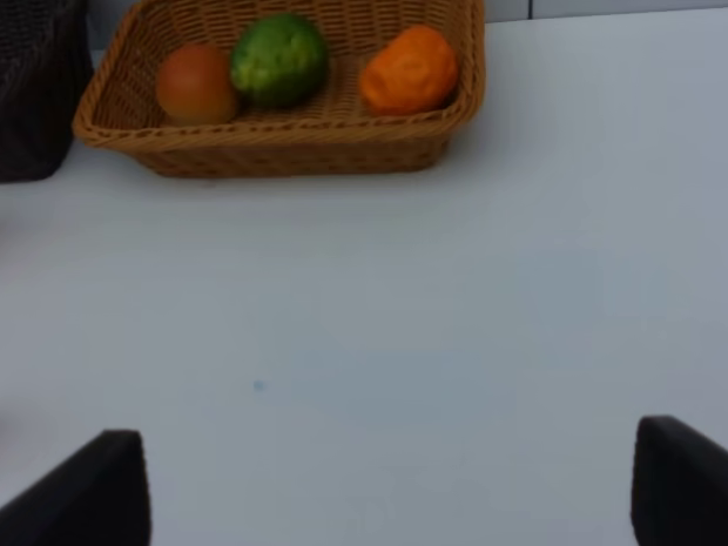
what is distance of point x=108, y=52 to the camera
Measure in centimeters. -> 58.3 centimeters
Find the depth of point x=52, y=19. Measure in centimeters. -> 56.4 centimeters
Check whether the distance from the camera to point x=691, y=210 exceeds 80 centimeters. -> no
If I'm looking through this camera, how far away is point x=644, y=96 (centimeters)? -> 56.5 centimeters
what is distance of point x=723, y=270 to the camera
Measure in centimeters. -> 44.9 centimeters
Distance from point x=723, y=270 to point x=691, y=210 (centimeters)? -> 5.4 centimeters
